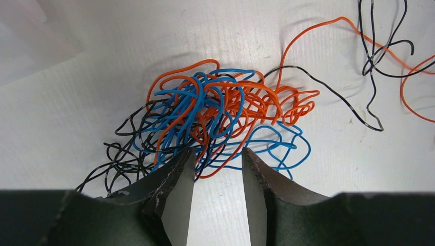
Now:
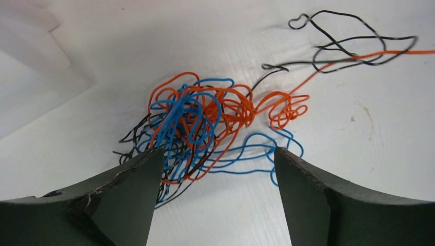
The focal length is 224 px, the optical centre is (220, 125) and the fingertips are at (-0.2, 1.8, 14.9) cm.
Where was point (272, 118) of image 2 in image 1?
[284, 113]
